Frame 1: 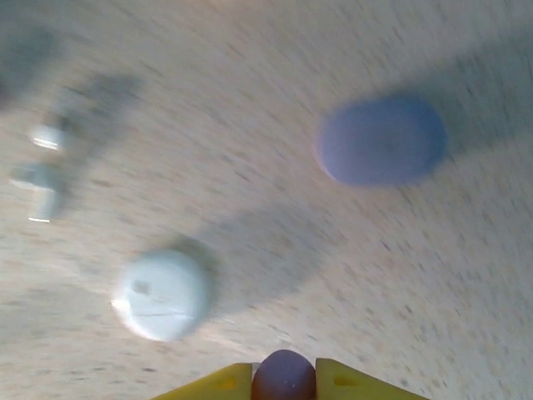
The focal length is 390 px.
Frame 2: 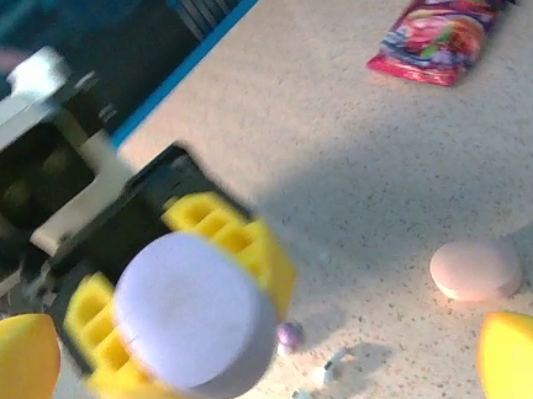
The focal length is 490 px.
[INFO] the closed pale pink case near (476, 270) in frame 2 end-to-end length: 6.0 centimetres
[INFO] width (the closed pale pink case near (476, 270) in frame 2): 4.2 centimetres
